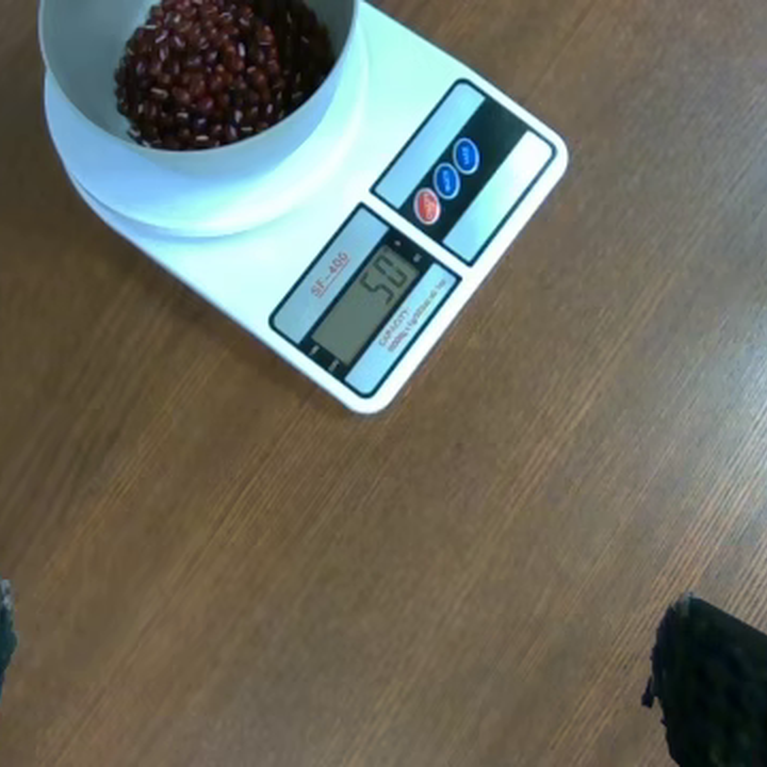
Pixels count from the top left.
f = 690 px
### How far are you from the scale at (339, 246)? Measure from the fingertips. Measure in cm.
Something like 22.6 cm.

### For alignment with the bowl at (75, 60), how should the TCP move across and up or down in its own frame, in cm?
Move 10.5 cm left and 6.8 cm up to align with the bowl.

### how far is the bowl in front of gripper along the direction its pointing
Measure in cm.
That'd be 22.7 cm.

